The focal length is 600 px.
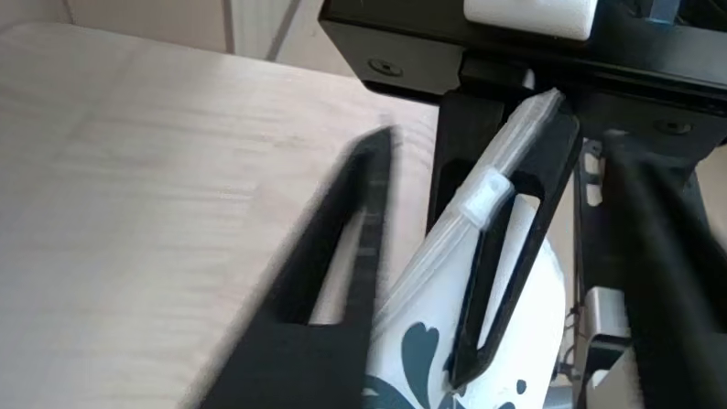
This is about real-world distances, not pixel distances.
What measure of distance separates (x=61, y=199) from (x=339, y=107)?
19.7 centimetres

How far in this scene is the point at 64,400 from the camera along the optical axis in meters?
0.328

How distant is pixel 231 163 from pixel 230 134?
27 mm

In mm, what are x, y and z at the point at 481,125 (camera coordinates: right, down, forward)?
(33, -22, 161)

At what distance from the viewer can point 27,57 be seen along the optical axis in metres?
0.470

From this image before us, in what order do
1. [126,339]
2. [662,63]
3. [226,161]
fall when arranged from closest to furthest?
1. [662,63]
2. [126,339]
3. [226,161]

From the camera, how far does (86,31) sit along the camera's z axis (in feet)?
1.624

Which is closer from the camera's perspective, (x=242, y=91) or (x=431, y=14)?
(x=431, y=14)

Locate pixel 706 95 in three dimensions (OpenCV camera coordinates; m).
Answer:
(0.090, -0.028, 0.144)

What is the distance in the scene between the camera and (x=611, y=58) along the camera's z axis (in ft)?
0.494

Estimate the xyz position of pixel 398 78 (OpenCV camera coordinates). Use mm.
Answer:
(12, -41, 192)

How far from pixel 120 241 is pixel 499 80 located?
297 mm

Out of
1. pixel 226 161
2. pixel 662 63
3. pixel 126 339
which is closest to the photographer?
pixel 662 63

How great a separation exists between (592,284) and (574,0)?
46.1 centimetres

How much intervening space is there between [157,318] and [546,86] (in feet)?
0.905

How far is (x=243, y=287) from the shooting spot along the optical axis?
376 millimetres

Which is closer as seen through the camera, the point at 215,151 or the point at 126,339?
the point at 126,339

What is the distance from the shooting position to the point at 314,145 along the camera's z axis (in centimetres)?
44.7

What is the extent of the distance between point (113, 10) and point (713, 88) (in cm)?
46.7

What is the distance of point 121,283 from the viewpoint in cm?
37.0

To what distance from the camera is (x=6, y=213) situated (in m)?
0.391

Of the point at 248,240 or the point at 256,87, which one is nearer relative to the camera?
the point at 248,240

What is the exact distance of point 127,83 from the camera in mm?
465
